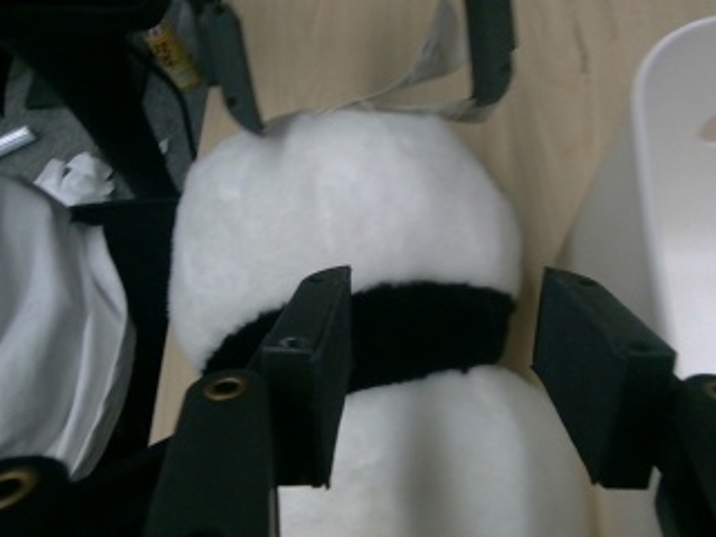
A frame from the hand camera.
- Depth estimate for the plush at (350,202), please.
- 162 millimetres.
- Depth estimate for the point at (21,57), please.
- 406 millimetres.
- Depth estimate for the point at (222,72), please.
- 159 millimetres.
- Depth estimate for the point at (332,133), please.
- 172 millimetres.
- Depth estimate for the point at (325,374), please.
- 75 millimetres.
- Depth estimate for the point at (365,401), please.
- 151 millimetres.
